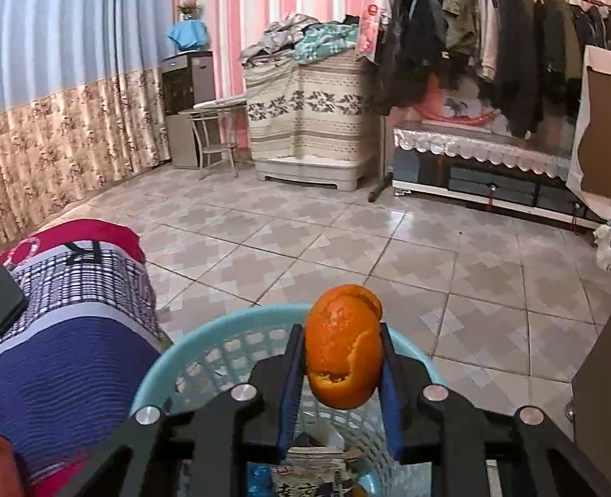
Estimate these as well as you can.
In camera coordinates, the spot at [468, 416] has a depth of 6.2cm.
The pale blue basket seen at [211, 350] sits 29.3cm from the camera.
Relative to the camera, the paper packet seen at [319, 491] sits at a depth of 27.8cm.
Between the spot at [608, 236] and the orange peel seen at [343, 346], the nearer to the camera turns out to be the orange peel seen at [343, 346].
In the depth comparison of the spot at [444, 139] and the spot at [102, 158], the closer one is the spot at [444, 139].
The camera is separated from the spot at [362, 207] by 170.7cm.
